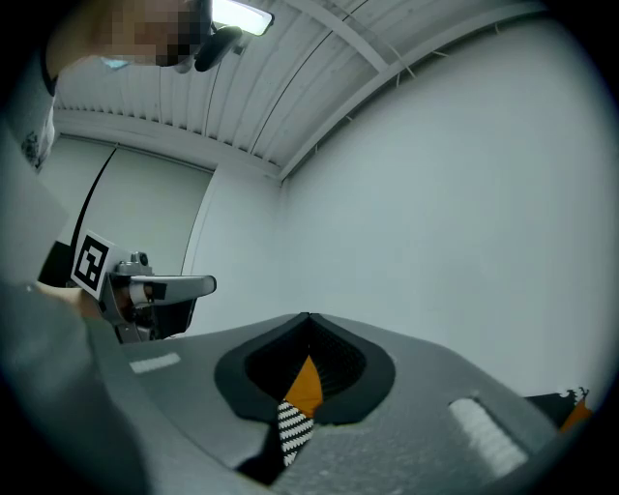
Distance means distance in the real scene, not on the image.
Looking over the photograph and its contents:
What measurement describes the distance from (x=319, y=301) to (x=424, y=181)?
979 millimetres

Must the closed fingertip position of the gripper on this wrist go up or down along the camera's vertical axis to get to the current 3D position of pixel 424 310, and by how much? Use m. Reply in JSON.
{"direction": "down", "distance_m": 0.227}

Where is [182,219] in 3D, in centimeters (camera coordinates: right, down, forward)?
(-147.7, -28.3, 135.6)

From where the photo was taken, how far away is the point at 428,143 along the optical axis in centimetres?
57.3

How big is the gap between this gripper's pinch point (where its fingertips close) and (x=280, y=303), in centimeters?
147.5

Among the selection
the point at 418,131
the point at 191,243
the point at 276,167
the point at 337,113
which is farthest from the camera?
the point at 276,167

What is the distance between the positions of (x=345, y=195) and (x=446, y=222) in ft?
2.280

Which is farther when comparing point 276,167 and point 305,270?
point 276,167

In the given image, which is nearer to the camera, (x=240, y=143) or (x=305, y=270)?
(x=305, y=270)

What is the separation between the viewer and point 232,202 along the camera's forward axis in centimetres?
165.1

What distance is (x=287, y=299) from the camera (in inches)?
53.45

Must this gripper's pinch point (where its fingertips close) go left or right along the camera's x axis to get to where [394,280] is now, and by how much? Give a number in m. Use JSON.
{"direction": "right", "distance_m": 0.411}

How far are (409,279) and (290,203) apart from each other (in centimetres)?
157.0

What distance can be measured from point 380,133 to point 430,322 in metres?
1.216

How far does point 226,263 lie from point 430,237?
1751 mm

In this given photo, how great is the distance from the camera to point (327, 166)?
4.377 ft

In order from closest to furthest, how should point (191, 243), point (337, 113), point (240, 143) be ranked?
point (337, 113) → point (191, 243) → point (240, 143)

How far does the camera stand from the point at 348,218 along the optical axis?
97.8cm

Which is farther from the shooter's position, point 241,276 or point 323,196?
point 241,276

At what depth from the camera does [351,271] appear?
0.863 metres

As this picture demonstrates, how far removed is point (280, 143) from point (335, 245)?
155.7cm

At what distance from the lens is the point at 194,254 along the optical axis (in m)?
1.304

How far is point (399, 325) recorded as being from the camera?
0.555 meters

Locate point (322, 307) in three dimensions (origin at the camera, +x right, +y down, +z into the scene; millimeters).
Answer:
(84, 444, 971)

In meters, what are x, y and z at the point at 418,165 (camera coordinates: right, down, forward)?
(0.581, -0.424, 0.627)

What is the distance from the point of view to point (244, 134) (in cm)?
149.9

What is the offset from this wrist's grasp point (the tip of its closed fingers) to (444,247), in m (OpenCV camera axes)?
(0.562, -0.038, 0.375)
